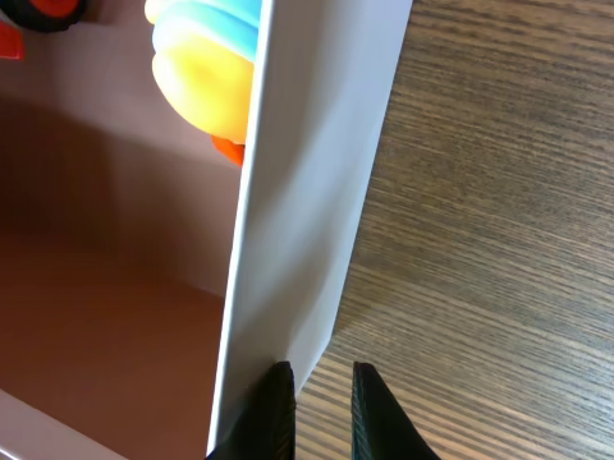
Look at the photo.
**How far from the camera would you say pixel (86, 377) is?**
Measured from the camera, pixel (86, 377) is 13.0 cm away.

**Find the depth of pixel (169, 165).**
The range from the camera to pixel (169, 165) is 17.2 cm.

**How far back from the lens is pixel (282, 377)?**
The range from the camera to pixel (282, 377) is 8.3 cm.

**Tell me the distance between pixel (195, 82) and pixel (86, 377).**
distance from pixel (195, 82) to pixel (86, 377) is roughly 9.5 cm

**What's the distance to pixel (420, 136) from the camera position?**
The photo places pixel (420, 136) at a depth of 13.3 cm.

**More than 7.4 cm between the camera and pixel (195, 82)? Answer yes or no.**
yes

